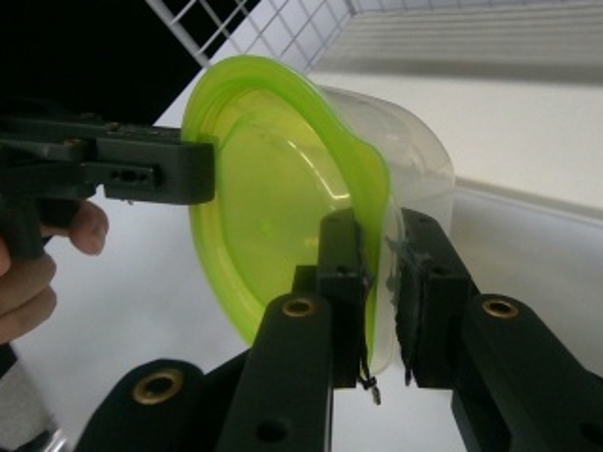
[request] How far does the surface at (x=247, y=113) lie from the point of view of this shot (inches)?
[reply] I'd estimate 5.3 inches.
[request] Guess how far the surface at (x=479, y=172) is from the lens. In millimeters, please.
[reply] Close to 228 millimeters.
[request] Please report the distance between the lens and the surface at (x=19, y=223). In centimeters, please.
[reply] Looks like 16.0 centimeters.
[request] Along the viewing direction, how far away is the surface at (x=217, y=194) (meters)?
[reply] Looks like 0.166 meters.
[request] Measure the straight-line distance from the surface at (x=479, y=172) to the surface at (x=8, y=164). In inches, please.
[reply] They're about 8.5 inches apart.
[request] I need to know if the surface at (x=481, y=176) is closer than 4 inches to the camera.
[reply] no
